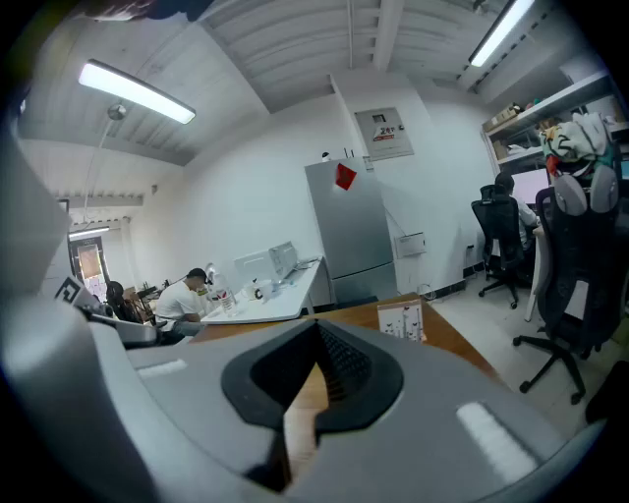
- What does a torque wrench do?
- It tightens a bolt or nut to a chosen torque, so it's neither too loose nor too tight.
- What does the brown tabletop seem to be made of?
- Wood, by the look of it.
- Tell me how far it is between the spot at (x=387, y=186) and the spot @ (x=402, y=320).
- 1.37m
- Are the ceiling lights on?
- Yes, they're lit.
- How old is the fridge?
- I can't tell the fridge's age from a photo.
